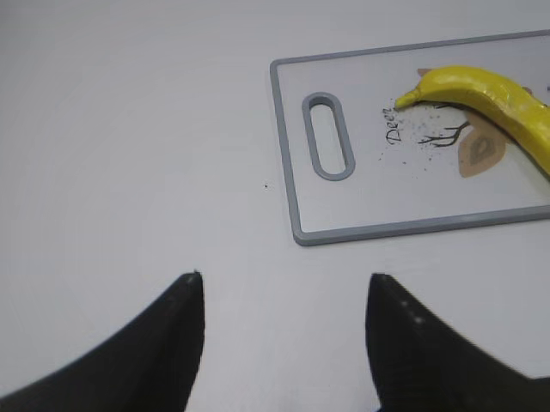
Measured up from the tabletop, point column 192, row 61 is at 0mm.
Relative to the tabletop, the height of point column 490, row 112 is 20mm.
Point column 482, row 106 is 20mm above the tabletop.
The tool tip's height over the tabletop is 214mm.
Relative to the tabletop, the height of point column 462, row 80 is 34mm.
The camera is 333mm above the tabletop.
